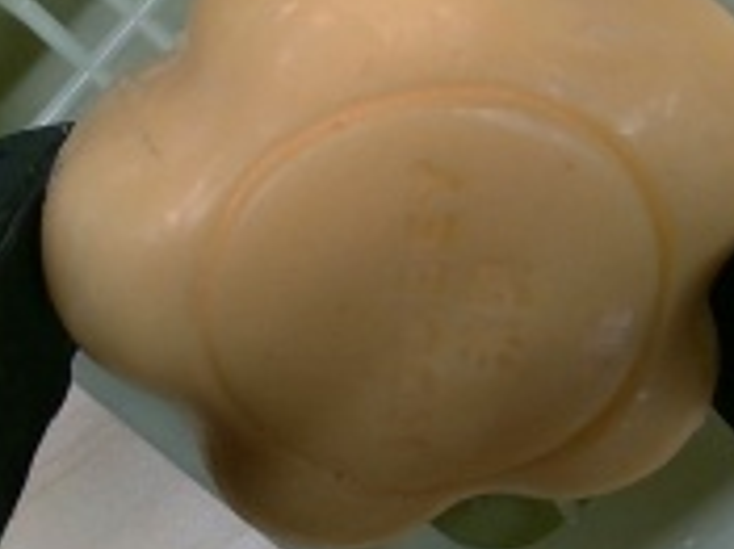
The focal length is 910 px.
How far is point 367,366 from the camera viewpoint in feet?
0.254

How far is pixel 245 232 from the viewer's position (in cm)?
7.1

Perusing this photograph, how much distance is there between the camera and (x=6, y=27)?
11.5 cm

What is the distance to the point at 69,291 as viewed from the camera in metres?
0.079

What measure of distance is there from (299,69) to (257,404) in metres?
0.029

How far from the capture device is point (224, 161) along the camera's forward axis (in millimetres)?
71

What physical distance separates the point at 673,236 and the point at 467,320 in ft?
0.062

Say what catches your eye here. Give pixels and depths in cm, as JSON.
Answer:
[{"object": "orange flower-shaped soap", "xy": [400, 194], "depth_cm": 7.1}]

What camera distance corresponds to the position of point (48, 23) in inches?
4.41

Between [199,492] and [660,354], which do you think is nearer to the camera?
[660,354]

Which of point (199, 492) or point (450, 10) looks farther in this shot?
point (199, 492)

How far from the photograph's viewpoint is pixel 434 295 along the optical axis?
7.5 centimetres

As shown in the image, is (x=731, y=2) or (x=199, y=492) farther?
(x=199, y=492)

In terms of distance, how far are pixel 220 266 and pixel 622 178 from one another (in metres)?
0.033

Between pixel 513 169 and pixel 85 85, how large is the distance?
69 millimetres

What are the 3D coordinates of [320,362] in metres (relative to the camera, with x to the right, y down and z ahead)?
(-0.004, 0.007, 0.077)

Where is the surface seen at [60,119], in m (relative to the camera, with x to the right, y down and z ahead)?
(-0.042, -0.021, 0.120)

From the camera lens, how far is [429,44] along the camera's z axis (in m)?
0.067
